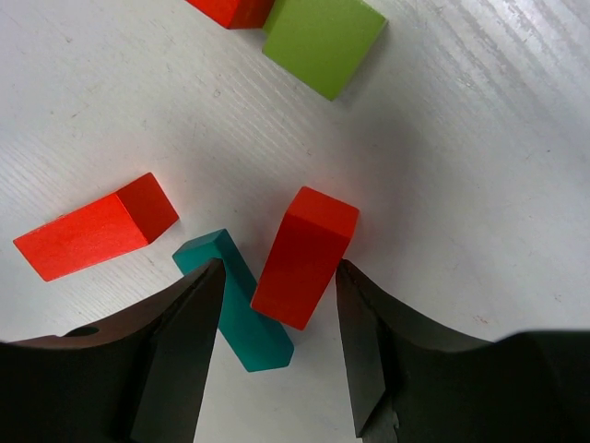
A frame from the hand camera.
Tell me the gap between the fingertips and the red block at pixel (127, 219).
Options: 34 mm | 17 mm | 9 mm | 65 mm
65 mm
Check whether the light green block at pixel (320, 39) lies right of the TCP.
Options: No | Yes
Yes
